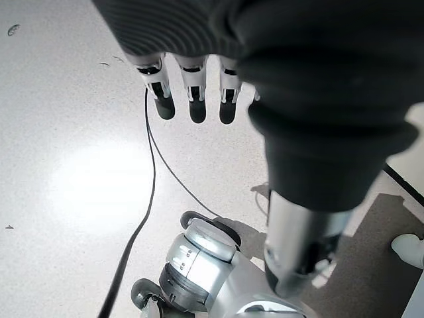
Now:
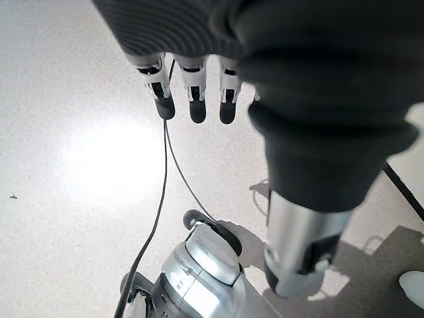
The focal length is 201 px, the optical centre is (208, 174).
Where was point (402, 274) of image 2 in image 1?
[393, 240]
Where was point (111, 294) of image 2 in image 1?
[122, 306]
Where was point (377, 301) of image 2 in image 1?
[375, 268]
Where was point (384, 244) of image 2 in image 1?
[371, 214]
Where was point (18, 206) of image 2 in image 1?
[15, 235]
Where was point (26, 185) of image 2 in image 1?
[21, 214]
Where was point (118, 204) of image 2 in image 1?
[115, 217]
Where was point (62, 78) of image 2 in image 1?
[43, 105]
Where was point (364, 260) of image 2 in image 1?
[356, 232]
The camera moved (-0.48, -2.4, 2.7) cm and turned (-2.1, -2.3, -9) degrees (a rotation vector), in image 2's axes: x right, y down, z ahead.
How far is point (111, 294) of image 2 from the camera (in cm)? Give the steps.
Same point in image 1: (122, 306)
Lens distortion: small
Without the rotation = (122, 306) rotated by (2.1, 2.3, 9) degrees = (115, 280)
Shift in y = 280 − 294 = -14 px
Pixels from centre = 280 − 174 = 106 px
Depth = (focal length × move down − pixels from centre × move ahead) / shift = (201 × (-2.4) − 106 × 2.7) / (-14) = (-482.4 − 286.2) / (-14) = -768.6 / (-14) = 54.9 cm
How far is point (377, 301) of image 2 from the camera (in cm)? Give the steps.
Same point in image 1: (375, 268)
Lens distortion: small
Without the rotation = (375, 268) rotated by (2.1, 2.3, 9) degrees = (369, 288)
Shift in y = 288 − 301 = -13 px
Pixels from centre = 288 − 174 = 114 px
Depth = (focal length × move down − pixels from centre × move ahead) / shift = (201 × (-2.4) − 114 × 2.7) / (-13) = (-482.4 − 307.8) / (-13) = -790.2 / (-13) = 60.8 cm
